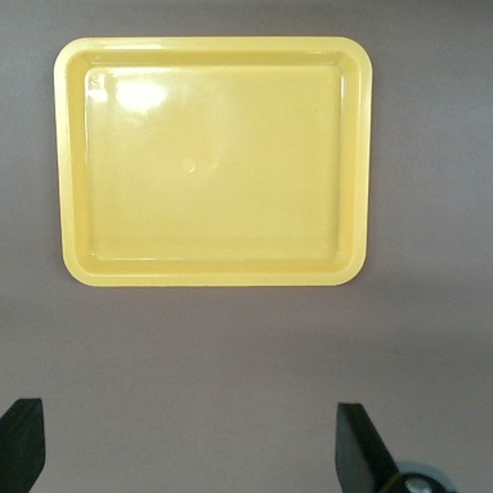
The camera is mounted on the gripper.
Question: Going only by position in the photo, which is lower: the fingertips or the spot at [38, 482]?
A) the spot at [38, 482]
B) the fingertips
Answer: A

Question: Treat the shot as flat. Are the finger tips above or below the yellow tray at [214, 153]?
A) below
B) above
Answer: A

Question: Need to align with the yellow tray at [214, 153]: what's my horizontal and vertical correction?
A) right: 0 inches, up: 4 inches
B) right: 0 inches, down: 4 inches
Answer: A

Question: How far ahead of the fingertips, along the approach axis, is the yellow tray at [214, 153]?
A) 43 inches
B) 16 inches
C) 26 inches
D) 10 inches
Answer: B

